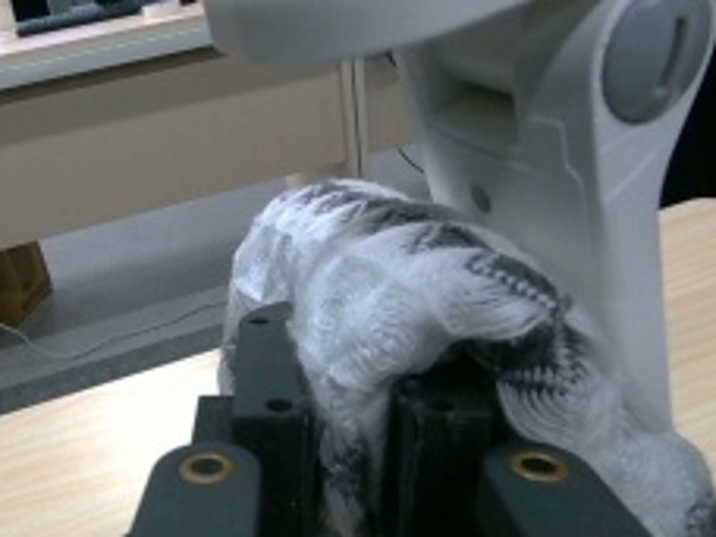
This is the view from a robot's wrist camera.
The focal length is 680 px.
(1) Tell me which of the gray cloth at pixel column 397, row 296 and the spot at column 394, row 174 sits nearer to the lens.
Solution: The gray cloth at pixel column 397, row 296
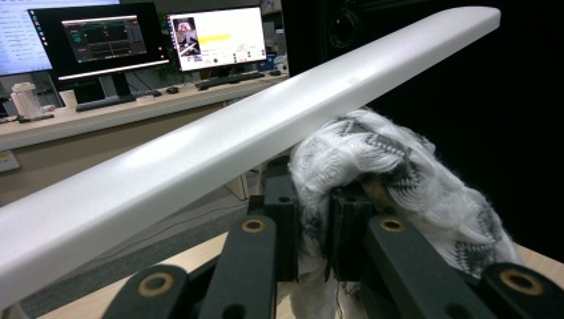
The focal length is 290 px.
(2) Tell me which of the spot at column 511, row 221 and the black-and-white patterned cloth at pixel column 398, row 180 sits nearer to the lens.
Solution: The black-and-white patterned cloth at pixel column 398, row 180
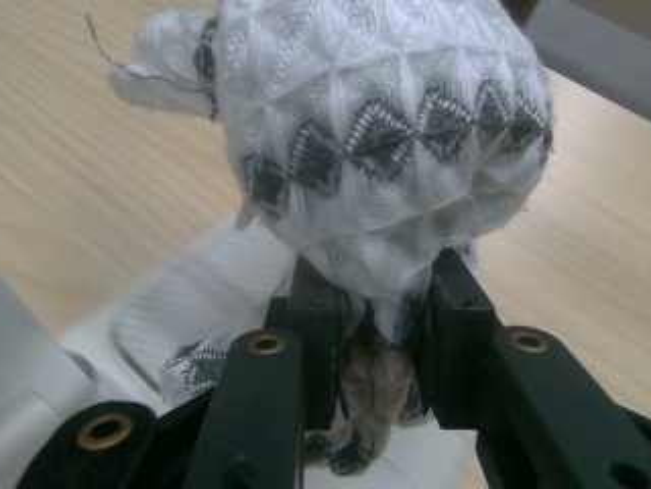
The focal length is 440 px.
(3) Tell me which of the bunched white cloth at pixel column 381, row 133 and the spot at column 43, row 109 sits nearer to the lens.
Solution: The bunched white cloth at pixel column 381, row 133
